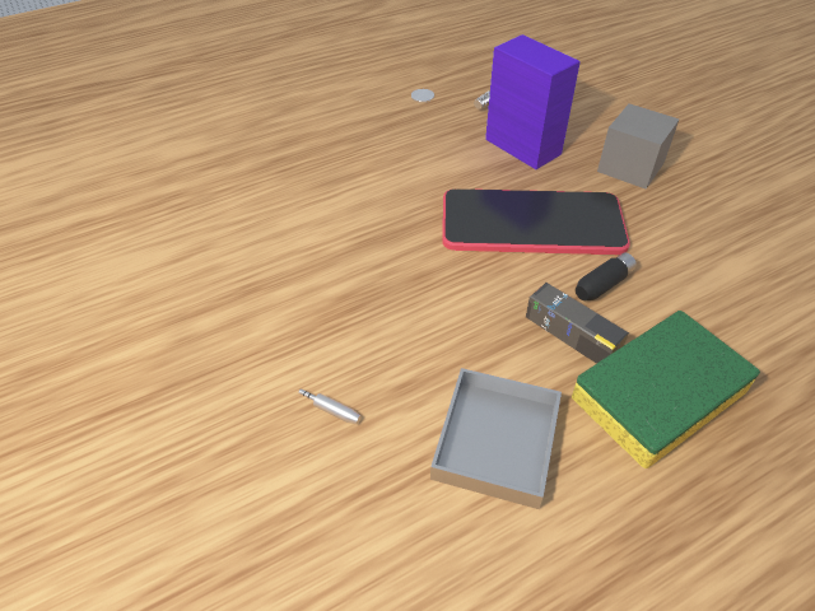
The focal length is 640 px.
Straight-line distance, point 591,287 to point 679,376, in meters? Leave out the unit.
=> 0.091
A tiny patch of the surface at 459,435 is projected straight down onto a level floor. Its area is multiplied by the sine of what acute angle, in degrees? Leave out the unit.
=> 90
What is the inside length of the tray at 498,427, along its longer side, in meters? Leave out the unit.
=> 0.068
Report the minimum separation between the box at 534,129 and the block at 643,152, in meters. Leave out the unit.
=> 0.037
